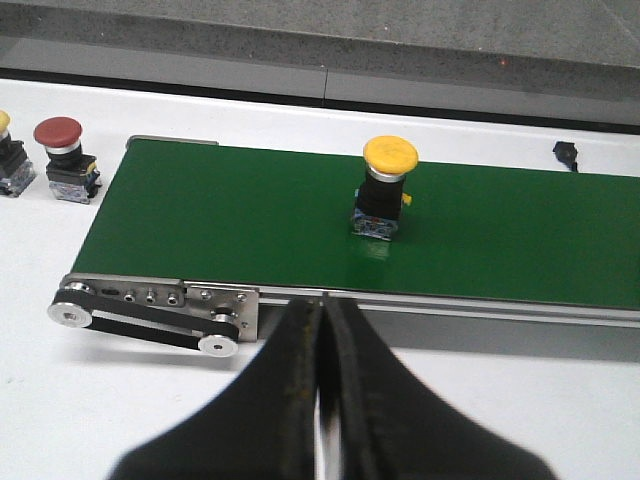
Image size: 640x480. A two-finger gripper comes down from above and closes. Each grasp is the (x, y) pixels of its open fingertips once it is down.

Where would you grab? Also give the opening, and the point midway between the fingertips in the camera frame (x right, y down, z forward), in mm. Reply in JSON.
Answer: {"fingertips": [[343, 173], [423, 192]], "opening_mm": 58, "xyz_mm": [44, -25, 348]}

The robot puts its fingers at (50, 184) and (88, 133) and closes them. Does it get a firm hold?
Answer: Yes

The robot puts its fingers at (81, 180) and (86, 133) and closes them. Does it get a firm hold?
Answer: Yes

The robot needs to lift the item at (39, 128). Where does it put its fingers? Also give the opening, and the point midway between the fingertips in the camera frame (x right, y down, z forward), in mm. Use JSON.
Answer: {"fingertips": [[30, 165], [102, 149]], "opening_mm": 59, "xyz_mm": [-225, -54, 439]}

